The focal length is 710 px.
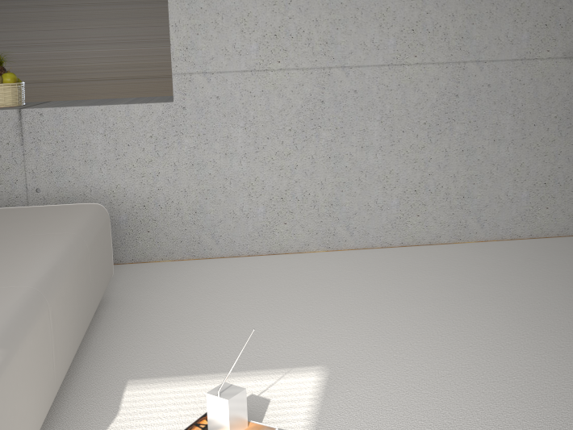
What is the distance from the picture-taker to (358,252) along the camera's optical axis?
462 cm

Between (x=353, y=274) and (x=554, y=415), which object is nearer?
(x=554, y=415)

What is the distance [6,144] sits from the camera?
171 inches

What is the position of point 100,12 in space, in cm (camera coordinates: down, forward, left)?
(-235, 809, 217)

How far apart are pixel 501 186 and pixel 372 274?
1.20 metres

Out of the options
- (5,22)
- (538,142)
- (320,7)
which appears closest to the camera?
(320,7)

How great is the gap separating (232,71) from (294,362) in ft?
6.75

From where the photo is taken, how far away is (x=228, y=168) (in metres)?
4.52

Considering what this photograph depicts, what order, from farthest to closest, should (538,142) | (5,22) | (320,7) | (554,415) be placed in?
1. (5,22)
2. (538,142)
3. (320,7)
4. (554,415)

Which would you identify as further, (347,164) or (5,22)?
(5,22)

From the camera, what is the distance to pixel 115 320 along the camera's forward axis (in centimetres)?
359

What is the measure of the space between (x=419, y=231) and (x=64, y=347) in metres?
2.69

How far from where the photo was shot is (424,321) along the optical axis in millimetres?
3433

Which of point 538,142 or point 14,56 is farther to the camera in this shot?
point 14,56

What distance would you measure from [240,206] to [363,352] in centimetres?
172

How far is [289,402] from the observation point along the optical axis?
8.86ft

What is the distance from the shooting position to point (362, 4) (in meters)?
4.38

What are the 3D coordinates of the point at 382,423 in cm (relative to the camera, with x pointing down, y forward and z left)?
(71, 253, -33)

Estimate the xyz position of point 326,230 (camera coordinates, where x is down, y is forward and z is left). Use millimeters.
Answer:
(96, 4672, -259)

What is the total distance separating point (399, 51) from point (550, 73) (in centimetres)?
101

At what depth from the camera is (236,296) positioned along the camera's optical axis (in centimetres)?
388

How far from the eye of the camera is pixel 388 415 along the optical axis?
259 cm

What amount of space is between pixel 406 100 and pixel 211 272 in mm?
1642
